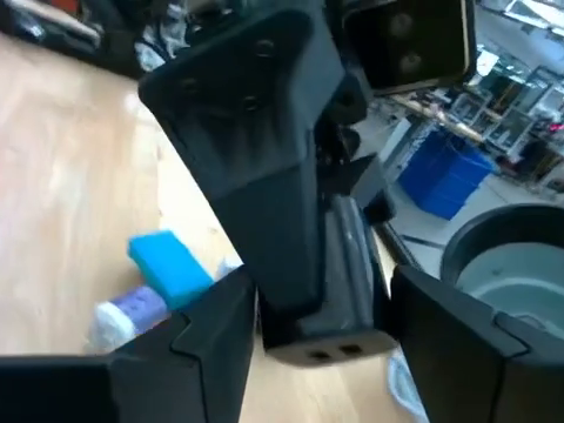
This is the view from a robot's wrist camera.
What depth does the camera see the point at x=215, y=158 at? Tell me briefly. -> The point at x=215, y=158 sits about 0.105 m away.
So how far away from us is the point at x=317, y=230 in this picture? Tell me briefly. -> I'd say 0.095 m.
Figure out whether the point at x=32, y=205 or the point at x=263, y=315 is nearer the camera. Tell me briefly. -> The nearer one is the point at x=263, y=315.
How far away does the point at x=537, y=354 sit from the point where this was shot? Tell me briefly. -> Its depth is about 0.057 m.
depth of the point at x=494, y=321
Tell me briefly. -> Roughly 0.068 m.
